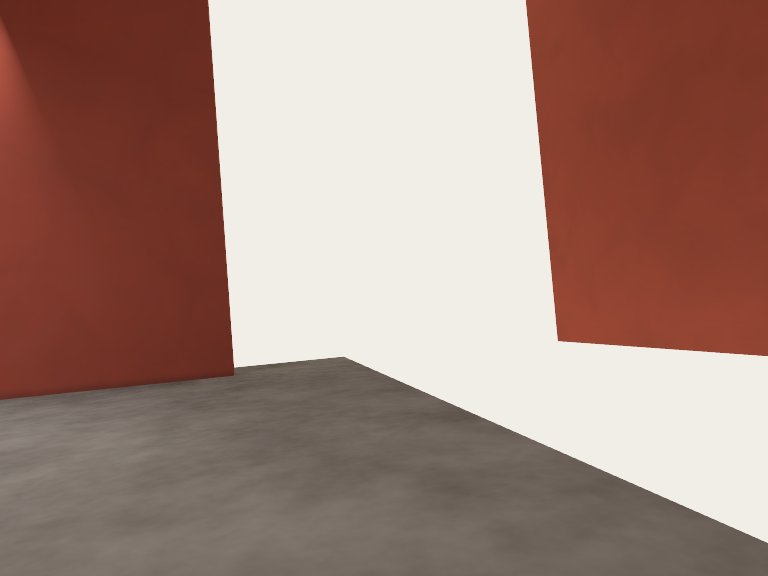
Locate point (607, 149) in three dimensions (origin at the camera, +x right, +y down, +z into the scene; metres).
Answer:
(1.112, -0.689, 2.699)

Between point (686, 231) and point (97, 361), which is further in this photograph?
point (97, 361)

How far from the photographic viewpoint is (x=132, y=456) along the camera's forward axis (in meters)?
1.186

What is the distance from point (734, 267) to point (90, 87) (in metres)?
3.006

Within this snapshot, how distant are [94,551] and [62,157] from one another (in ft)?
8.255

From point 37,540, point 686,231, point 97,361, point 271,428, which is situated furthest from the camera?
point 97,361

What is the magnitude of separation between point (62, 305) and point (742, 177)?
2972 mm

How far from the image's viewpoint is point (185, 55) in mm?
2822

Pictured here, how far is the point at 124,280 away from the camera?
2.695 meters

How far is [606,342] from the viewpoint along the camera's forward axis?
2816mm

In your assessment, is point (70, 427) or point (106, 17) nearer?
point (70, 427)

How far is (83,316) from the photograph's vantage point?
2644 millimetres

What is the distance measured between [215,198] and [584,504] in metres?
2.506

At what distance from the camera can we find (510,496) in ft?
2.491

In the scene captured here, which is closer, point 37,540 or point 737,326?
point 37,540

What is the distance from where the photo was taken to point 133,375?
2679 millimetres

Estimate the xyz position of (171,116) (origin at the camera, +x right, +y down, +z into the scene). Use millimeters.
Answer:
(-1092, -882, 2789)

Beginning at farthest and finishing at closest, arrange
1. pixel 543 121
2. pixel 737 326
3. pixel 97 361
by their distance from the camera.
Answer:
pixel 543 121 → pixel 97 361 → pixel 737 326

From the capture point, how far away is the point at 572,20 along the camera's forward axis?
9.536ft

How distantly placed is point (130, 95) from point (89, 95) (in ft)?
0.624

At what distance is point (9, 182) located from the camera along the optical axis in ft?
8.549

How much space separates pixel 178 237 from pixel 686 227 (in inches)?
92.69

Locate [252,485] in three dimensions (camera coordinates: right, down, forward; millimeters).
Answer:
(-220, 330, 907)
